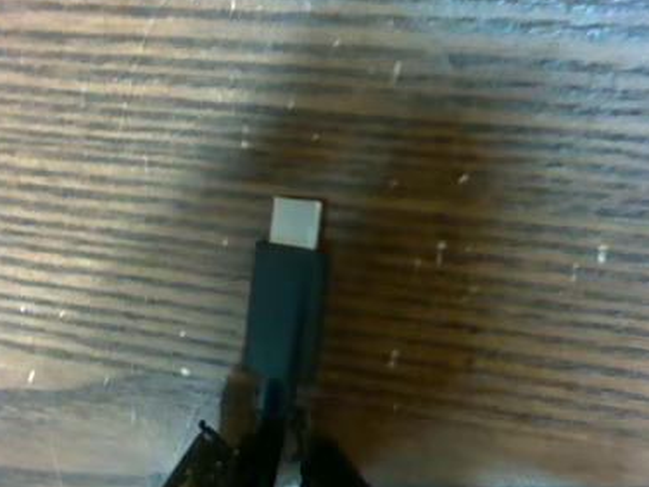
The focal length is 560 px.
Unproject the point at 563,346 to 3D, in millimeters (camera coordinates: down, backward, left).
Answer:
(16, -88, -36)

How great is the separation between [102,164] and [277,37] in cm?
3.7

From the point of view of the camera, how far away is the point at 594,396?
0.291 feet

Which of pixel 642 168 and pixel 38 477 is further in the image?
pixel 38 477

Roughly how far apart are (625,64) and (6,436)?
0.128 m

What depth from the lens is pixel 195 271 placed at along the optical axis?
9.5cm

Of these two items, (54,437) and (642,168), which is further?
(54,437)

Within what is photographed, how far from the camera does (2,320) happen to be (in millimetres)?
104

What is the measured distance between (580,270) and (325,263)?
0.038m

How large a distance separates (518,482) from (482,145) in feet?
0.181

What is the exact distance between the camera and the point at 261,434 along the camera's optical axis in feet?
0.303

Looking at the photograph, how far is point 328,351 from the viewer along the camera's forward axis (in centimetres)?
9.4

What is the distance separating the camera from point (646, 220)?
83mm

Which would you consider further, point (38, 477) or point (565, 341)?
point (38, 477)

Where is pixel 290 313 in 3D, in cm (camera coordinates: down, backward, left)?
(1.1, -8.7, 0.5)

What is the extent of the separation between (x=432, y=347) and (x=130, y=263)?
5.4 centimetres

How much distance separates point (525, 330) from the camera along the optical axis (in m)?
0.088

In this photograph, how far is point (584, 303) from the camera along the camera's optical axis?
8.6 cm

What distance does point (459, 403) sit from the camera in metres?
0.092

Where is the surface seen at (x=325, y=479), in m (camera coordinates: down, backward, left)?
(0.031, -0.074, 0.000)
